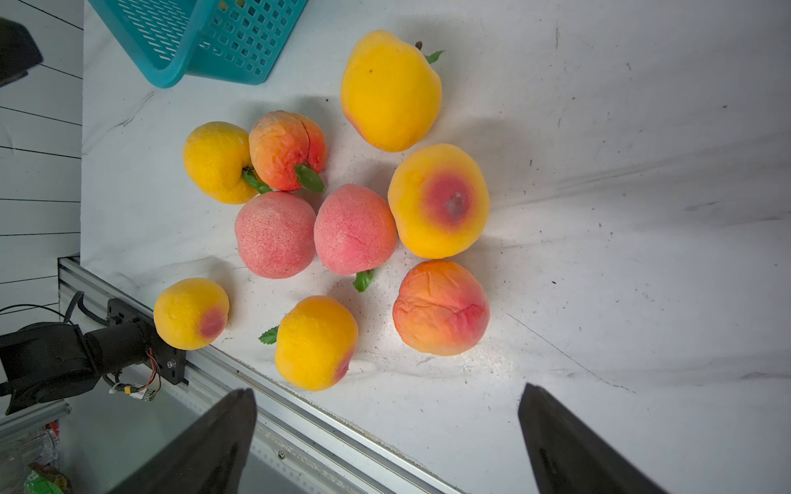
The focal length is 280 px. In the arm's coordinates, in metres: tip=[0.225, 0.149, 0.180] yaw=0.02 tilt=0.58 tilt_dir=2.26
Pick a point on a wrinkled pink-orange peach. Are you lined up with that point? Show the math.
Wrinkled pink-orange peach: pixel (355, 235)
Where the gripper would land: (441, 324)
Error right in the image ≈ -0.068 m
Error up in the image ≈ 0.056 m
Image right, in the arm's axes = (cos(yaw), sin(yaw)) = (cos(0.02), sin(0.02)) = (1.000, 0.020)
Image up, in the arm's axes = (-sin(yaw), cos(yaw)) = (-0.020, 1.000)
Move = error right × image right + error up × image up = -0.068 × (1.000, 0.020) + 0.056 × (-0.020, 1.000) = (-0.069, 0.055) m
Target = tip + move = (0.225, 0.149) + (-0.069, 0.055) = (0.156, 0.204) m
Length of the move = √((-0.069)² + 0.055²) = 0.088 m
Lined up (within 0.02 m)? 0.088 ≥ 0.02, so no
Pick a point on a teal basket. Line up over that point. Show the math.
Teal basket: pixel (207, 38)
Where the gripper would land: (441, 324)
Error right in the image ≈ -0.187 m
Error up in the image ≈ 0.206 m
Image right, in the arm's axes = (cos(yaw), sin(yaw)) = (cos(0.02), sin(0.02)) = (1.000, 0.020)
Image up, in the arm's axes = (-sin(yaw), cos(yaw)) = (-0.020, 1.000)
Move = error right × image right + error up × image up = -0.187 × (1.000, 0.020) + 0.206 × (-0.020, 1.000) = (-0.191, 0.202) m
Target = tip + move = (0.225, 0.149) + (-0.191, 0.202) = (0.034, 0.351) m
Length of the move = √((-0.191)² + 0.202²) = 0.278 m
Lined up already (within 0.02 m)? 0.278 ≥ 0.02, so no
